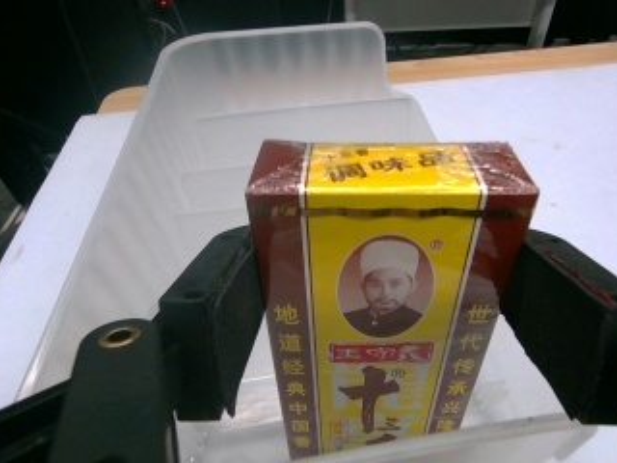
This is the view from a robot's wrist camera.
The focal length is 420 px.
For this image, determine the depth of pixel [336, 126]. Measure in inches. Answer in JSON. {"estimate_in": 9.6}
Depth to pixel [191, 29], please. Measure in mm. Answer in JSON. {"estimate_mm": 1569}
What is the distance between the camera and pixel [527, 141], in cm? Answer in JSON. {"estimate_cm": 30.6}
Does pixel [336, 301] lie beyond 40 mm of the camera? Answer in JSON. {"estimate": true}
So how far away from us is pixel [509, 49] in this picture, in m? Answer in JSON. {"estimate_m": 1.762}
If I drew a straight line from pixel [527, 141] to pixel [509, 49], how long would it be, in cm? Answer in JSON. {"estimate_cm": 178.1}
